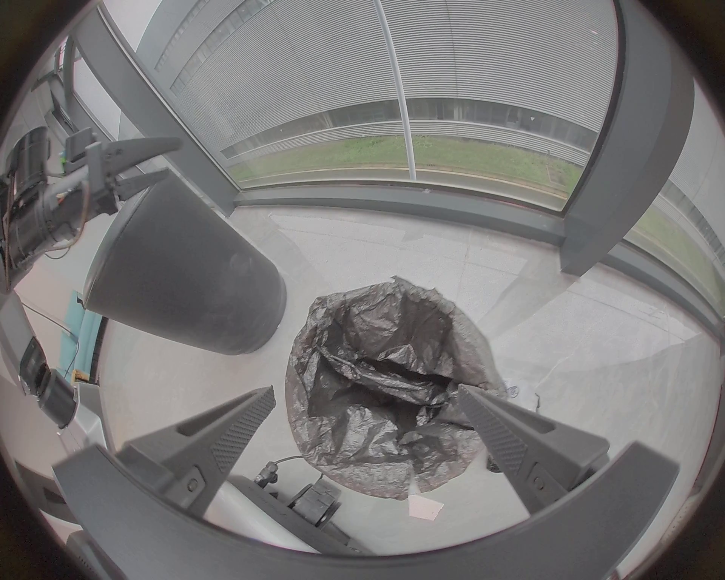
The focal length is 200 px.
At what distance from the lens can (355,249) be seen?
566 millimetres

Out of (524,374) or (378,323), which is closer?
(378,323)

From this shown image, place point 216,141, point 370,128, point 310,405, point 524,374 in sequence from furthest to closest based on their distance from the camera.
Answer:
point 216,141, point 370,128, point 524,374, point 310,405

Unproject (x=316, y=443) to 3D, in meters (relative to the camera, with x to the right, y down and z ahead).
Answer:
(-0.049, 0.167, 0.182)

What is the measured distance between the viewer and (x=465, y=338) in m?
0.17

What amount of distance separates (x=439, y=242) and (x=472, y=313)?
0.686 ft

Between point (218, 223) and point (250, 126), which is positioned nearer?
point (218, 223)

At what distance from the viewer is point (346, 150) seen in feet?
1.75

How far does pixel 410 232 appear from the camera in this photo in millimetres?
537

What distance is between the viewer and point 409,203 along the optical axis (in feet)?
1.73

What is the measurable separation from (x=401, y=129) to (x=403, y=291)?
1.519ft

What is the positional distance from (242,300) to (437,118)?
0.61 meters

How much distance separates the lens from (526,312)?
36.6 centimetres

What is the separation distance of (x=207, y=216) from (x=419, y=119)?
520 millimetres

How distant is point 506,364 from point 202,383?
2.960 ft

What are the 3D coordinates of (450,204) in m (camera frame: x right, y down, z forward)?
(0.246, -0.240, 0.485)

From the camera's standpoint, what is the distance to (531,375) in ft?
1.03

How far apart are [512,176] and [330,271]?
1.841 feet

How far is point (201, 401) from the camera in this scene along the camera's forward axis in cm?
50.9

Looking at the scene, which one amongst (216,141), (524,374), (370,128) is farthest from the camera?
(216,141)

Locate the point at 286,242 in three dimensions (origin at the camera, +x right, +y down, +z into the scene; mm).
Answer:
(-266, -176, 671)

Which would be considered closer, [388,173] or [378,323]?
[378,323]

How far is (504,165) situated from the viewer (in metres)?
0.37
